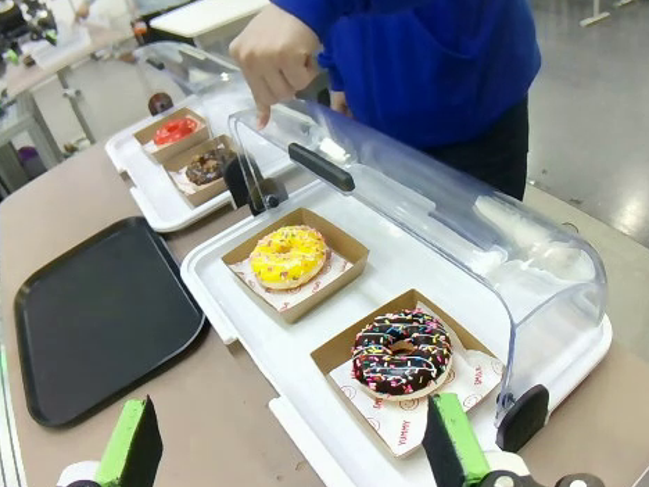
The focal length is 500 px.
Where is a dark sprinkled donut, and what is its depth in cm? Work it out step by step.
Position in the image: (401, 373)
Edges: (352, 354), (451, 354)
Apparent size = 451 − 352 = 99 px
Physical size ≈ 9.1 cm
Depth = focal length × physical size ÷ apparent size = 500 × 9.1 ÷ 99 = 46.0 cm
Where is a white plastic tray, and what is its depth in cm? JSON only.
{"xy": [167, 211], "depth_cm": 78.1}
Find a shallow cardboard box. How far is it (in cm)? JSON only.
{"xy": [340, 242], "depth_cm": 59.8}
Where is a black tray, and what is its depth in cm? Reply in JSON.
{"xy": [106, 314], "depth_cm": 64.0}
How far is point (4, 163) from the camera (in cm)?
225.2
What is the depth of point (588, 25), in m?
3.117
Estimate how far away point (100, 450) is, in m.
0.478
